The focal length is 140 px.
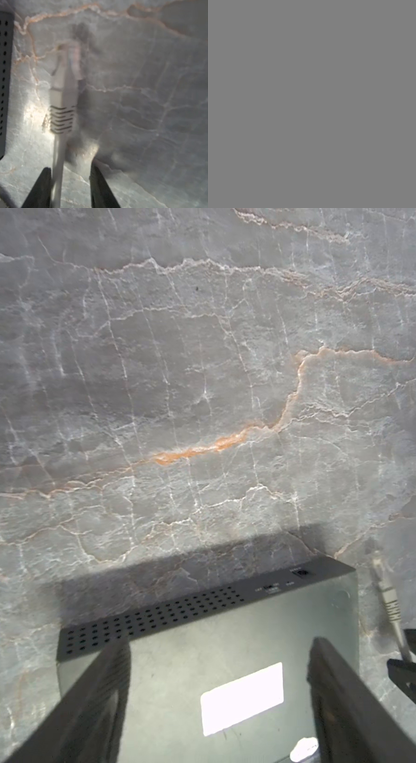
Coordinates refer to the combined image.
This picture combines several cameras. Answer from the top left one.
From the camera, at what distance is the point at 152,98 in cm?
7.9

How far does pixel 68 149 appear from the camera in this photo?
0.318 ft

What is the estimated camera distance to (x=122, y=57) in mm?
73

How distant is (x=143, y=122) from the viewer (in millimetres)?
85

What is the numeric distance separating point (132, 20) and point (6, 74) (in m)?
0.07

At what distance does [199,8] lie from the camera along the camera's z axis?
0.07 metres

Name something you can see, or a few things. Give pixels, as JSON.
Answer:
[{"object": "grey cable", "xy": [58, 158]}, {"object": "grey plug", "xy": [63, 85]}]

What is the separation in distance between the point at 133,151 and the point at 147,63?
0.05 metres

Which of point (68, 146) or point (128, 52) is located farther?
point (68, 146)

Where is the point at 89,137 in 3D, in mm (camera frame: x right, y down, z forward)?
(-9, 19, 92)

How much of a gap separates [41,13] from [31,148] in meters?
0.09

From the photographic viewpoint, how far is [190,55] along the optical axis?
0.234 ft

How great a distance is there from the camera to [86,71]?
77 mm

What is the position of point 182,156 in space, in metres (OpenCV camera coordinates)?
(0.039, 0.025, 0.090)

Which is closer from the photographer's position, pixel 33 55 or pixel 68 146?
pixel 33 55

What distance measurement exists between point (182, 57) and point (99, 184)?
0.229ft

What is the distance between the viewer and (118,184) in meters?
0.10
